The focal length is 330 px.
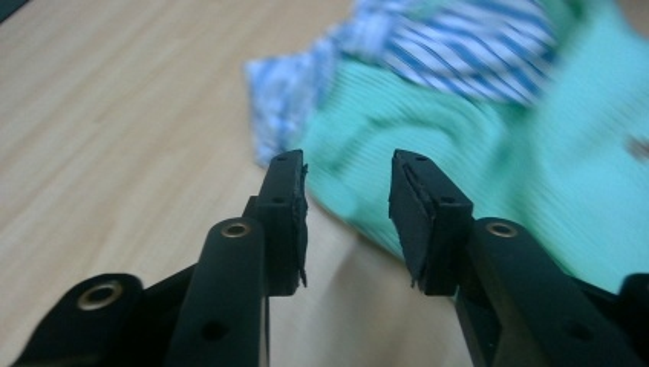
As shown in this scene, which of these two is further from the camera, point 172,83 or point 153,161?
point 172,83

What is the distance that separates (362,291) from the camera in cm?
12.5

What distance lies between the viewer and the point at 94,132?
193 mm

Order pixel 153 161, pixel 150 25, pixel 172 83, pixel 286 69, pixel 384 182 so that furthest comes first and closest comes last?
1. pixel 150 25
2. pixel 172 83
3. pixel 153 161
4. pixel 286 69
5. pixel 384 182

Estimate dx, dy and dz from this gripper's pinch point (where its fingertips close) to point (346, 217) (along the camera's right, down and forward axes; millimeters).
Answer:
(-1, 12, 22)

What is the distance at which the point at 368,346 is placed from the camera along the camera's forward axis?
0.116 metres

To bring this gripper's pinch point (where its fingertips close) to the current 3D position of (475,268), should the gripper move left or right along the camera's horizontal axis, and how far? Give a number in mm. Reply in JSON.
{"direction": "right", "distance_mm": 23}

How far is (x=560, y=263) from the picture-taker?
112mm

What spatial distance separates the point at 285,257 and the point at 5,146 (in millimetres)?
225

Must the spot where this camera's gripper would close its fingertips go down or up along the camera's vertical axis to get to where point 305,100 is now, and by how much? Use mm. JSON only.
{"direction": "up", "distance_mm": 40}

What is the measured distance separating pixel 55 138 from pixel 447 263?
228mm

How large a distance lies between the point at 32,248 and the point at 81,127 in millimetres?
74

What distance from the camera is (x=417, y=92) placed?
146 mm

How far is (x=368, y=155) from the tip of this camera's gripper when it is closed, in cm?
3.7

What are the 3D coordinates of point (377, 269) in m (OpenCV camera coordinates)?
(0.020, 0.033, 0.128)

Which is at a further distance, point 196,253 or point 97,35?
point 97,35

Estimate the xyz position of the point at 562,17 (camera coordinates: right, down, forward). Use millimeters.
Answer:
(107, -75, 148)

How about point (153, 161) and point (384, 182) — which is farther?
point (153, 161)

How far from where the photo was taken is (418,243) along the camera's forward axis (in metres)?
0.084

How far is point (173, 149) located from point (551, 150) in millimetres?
175

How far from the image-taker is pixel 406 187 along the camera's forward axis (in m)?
0.092

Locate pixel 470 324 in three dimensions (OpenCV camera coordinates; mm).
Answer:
(32, 31, 72)

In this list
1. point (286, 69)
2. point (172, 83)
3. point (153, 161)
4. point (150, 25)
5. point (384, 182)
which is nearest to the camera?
point (384, 182)

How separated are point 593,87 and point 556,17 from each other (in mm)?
38

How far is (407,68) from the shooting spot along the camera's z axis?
0.148 m

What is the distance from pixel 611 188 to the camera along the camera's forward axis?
0.120 meters

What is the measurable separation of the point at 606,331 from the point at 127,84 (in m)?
0.244
